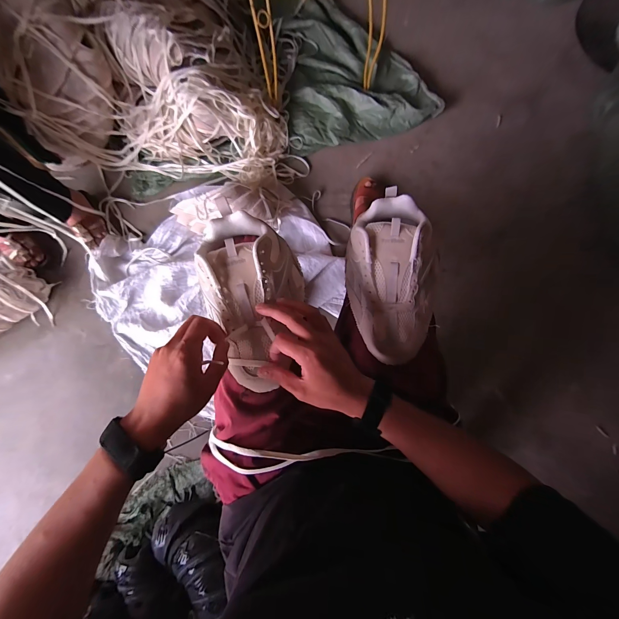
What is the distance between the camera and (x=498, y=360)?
1074 mm

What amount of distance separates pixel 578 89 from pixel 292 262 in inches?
47.96

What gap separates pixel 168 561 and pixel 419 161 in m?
1.356

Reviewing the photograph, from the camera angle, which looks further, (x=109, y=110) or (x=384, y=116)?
(x=384, y=116)

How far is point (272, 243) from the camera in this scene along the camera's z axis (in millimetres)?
369

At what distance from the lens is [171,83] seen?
73.4 cm

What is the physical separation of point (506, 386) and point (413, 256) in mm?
926

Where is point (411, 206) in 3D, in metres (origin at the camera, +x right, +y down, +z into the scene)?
(0.152, -0.153, 0.413)

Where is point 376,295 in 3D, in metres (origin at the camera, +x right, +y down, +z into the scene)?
(0.099, -0.021, 0.409)

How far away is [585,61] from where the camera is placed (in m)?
0.947

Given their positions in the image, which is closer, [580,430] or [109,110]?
[109,110]

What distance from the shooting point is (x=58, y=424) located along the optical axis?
2.821ft

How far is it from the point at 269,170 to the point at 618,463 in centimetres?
144.4

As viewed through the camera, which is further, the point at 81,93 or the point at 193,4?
the point at 193,4

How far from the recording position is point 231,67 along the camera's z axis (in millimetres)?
788

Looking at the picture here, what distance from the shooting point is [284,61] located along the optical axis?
94.4cm

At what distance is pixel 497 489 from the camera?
28.9 centimetres

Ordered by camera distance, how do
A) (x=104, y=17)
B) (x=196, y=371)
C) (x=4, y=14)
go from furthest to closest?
(x=104, y=17), (x=4, y=14), (x=196, y=371)

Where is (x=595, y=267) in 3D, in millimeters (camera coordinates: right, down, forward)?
(947, -140, 917)

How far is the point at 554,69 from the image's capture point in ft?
3.097

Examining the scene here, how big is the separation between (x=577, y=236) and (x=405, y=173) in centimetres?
63.9

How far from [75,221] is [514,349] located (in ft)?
5.097

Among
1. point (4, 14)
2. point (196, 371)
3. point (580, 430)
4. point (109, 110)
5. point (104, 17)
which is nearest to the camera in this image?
point (196, 371)
